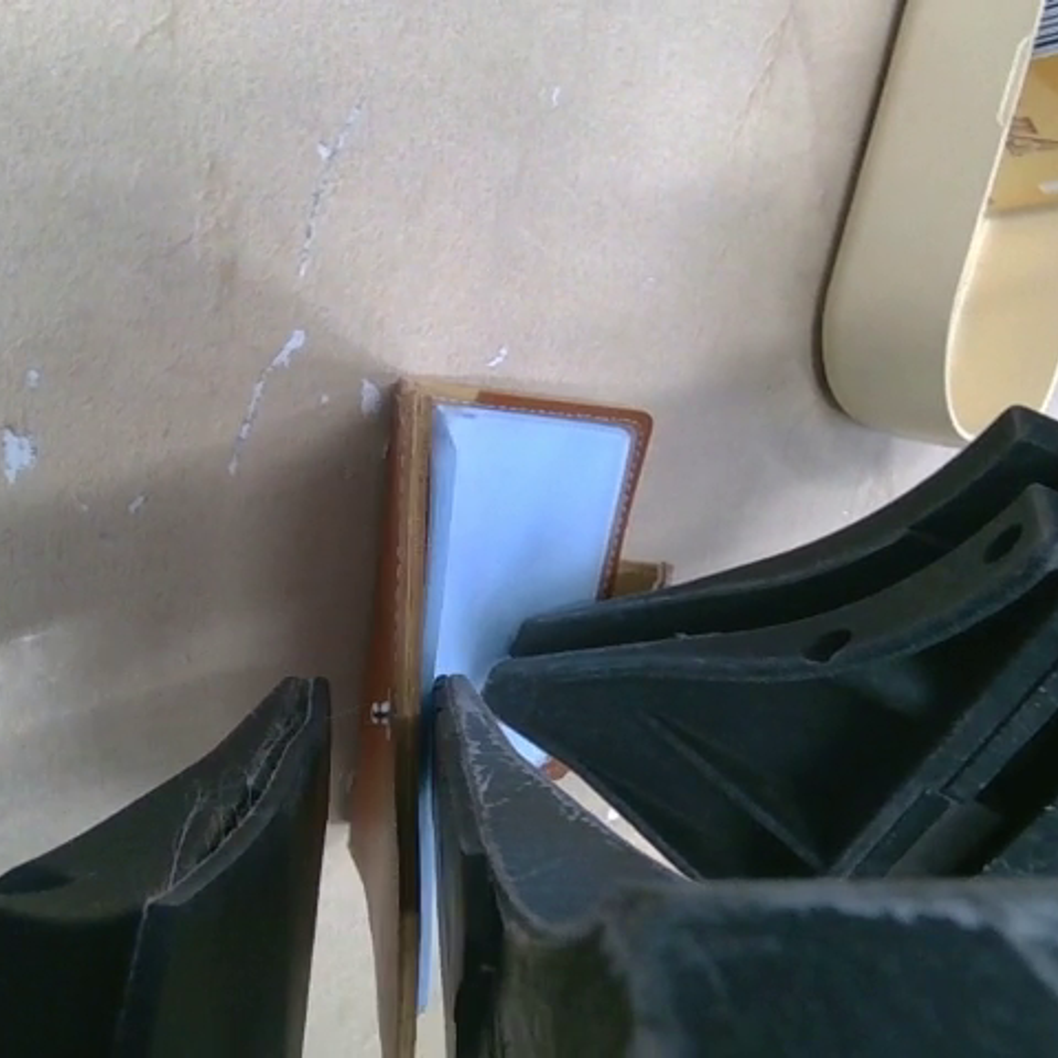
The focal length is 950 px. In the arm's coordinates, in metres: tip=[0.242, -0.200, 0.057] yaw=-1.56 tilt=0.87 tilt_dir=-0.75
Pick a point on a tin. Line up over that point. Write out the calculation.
Tin: pixel (913, 243)
Spot straight below the gripper: (225, 617)
Gap right in the picture ≈ 0.207 m
Gap up in the picture ≈ 0.079 m
Picture right, in the arm's axes = (cos(yaw), sin(yaw)) = (cos(-1.56), sin(-1.56)) = (0.011, -1.000)
Picture up, in the arm's axes = (-sin(yaw), cos(yaw)) = (1.000, 0.011)
Move = gap right · picture right + gap up · picture up = 0.207 · (0.011, -1.000) + 0.079 · (1.000, 0.011) = (0.081, -0.206) m
New position = tip + move = (0.242, -0.200) + (0.081, -0.206) = (0.323, -0.406) m
Length of the move = √(0.081² + (-0.206)²) = 0.221 m
Lined up already (within 0.02 m)? 0.221 ≥ 0.02, so no
